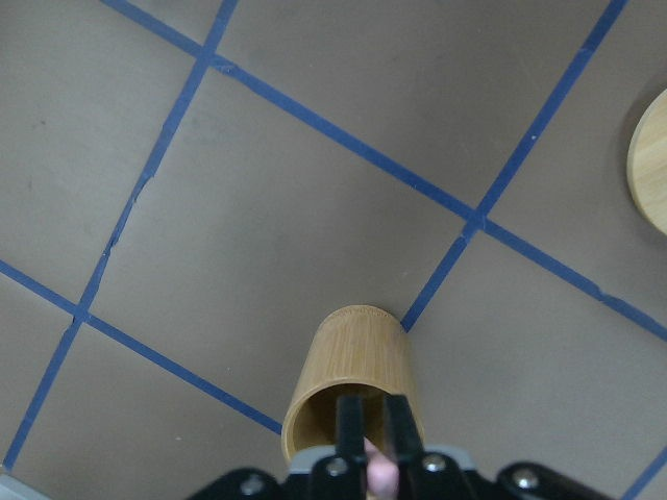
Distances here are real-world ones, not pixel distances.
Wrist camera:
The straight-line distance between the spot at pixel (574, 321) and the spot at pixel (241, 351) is 27 centimetres.
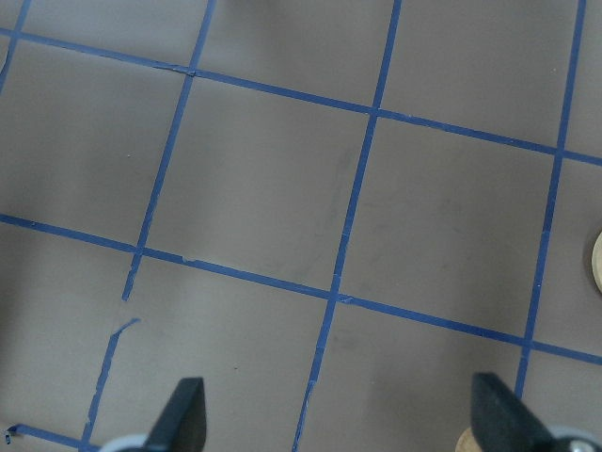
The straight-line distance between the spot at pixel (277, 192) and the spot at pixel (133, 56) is 26 centimetres.
